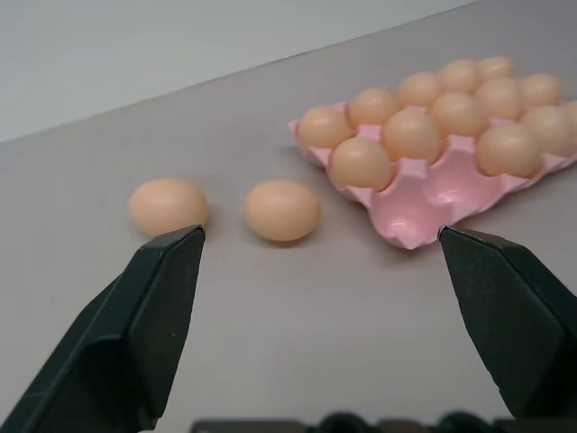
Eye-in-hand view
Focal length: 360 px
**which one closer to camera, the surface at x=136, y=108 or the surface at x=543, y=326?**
the surface at x=543, y=326

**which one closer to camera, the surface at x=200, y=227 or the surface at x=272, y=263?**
the surface at x=200, y=227

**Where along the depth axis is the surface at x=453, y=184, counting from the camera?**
24.4 cm

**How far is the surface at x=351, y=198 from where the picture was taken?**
23.4 cm

